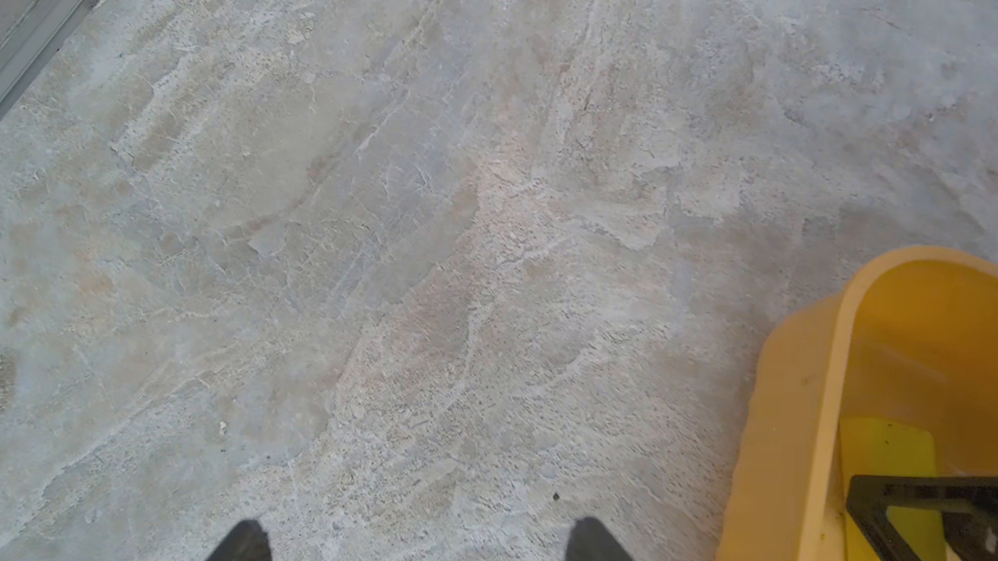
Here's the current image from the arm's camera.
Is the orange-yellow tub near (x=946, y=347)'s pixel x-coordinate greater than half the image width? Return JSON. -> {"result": "yes"}
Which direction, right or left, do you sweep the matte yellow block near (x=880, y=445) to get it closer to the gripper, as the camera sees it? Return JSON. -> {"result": "left"}
